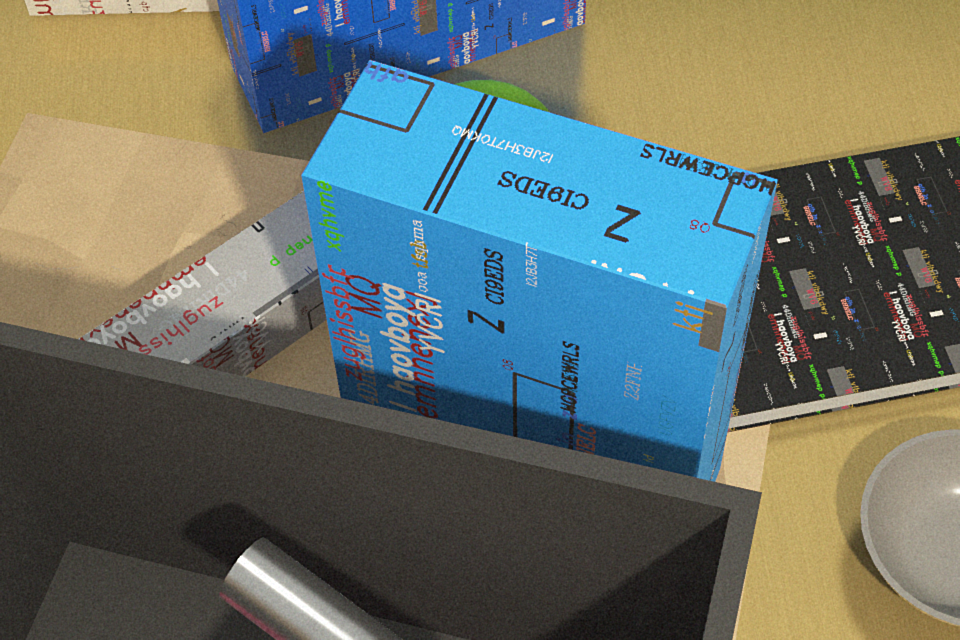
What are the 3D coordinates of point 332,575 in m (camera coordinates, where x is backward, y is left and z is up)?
(-0.705, 0.062, -0.107)

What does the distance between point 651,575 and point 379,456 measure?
0.112 m

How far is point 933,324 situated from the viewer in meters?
0.793

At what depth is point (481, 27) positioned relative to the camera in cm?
89.3

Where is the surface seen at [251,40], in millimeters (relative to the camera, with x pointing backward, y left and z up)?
(-831, 113, 138)

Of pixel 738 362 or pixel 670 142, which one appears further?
pixel 670 142

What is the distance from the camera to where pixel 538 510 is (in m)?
0.606

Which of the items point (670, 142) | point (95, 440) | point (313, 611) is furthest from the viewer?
point (670, 142)

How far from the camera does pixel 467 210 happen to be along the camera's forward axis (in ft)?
1.928

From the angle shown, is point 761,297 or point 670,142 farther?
point 670,142

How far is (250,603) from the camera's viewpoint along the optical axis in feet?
1.960

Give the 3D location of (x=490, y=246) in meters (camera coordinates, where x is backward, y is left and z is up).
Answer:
(-0.589, -0.004, 0.026)

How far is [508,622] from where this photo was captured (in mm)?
696

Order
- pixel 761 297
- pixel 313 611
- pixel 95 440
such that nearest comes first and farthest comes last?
1. pixel 313 611
2. pixel 95 440
3. pixel 761 297

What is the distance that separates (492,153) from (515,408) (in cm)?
12.0

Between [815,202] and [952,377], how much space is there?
0.113m

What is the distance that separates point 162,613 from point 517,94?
292 mm

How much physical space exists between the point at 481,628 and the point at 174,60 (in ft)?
1.253

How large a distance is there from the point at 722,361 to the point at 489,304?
0.287ft

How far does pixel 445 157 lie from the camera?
0.601m

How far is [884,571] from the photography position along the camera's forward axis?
0.708 metres

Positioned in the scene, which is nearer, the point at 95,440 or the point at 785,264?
the point at 95,440

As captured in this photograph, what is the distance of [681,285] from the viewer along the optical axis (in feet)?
1.864
